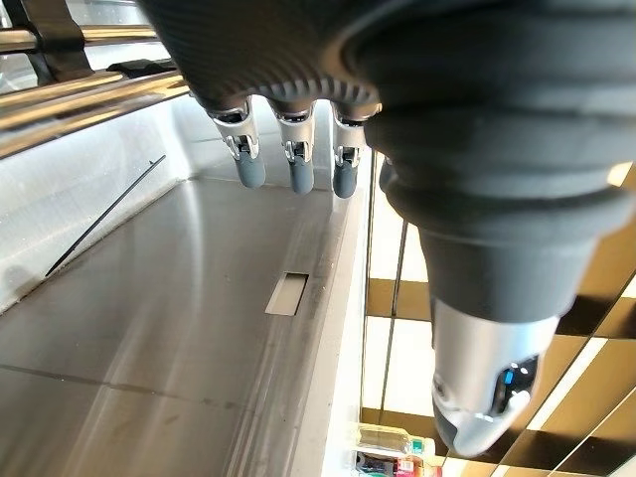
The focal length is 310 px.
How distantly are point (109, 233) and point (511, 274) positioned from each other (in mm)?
370

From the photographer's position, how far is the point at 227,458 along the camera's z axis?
147mm

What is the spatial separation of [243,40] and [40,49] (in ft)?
0.311

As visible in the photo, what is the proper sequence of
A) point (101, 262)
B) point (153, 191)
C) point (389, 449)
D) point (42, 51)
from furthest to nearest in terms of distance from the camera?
point (389, 449), point (153, 191), point (101, 262), point (42, 51)

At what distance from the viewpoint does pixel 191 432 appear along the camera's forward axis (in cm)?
15.8

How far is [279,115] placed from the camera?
14.6 centimetres

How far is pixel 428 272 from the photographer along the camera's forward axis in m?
0.072

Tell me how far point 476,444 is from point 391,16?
0.333 feet

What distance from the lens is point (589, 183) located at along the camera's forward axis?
51mm

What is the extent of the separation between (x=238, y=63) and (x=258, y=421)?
15.9 cm

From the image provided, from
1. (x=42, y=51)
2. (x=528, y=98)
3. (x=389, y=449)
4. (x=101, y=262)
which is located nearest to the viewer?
(x=528, y=98)

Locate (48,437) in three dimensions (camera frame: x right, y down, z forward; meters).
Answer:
(-0.138, 0.091, 0.154)

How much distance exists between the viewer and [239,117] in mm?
127

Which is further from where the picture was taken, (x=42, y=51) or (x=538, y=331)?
(x=42, y=51)

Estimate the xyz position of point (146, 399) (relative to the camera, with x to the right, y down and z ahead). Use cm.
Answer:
(-9.9, 8.0, 17.3)

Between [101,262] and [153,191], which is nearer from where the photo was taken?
[101,262]

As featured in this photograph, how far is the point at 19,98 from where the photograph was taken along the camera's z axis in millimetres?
91

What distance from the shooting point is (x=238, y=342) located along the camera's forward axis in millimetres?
208

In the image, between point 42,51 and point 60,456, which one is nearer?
point 42,51

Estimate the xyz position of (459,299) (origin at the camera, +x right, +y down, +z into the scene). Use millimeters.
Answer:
(28, 9, 66)

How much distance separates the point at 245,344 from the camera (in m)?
0.206

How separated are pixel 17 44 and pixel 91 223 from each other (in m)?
0.240

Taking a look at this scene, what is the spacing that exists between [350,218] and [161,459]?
0.279 meters
